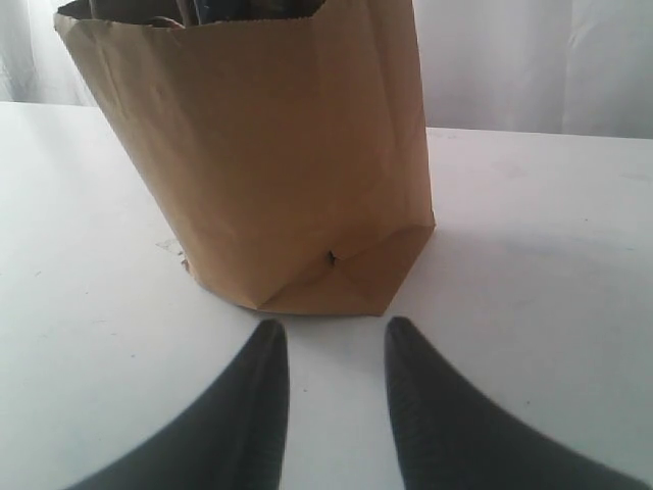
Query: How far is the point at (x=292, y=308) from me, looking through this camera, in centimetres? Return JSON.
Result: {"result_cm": 39.7}
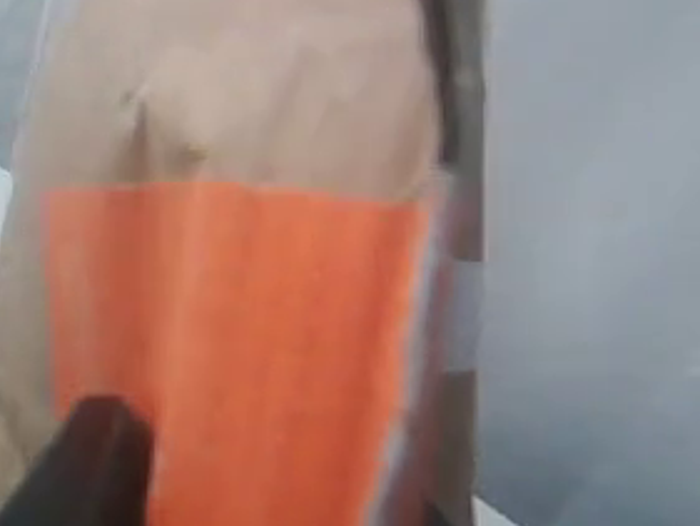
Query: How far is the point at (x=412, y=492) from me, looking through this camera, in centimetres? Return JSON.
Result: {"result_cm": 9.3}
